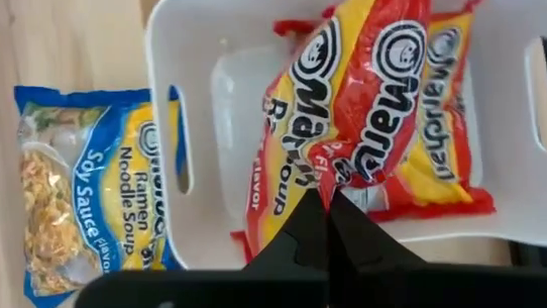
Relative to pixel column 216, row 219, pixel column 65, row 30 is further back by 41 millimetres.
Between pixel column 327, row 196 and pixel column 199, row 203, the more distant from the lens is pixel column 199, row 203.
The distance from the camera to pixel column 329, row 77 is 108 millimetres.
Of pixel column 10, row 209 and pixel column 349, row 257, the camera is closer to pixel column 349, row 257.
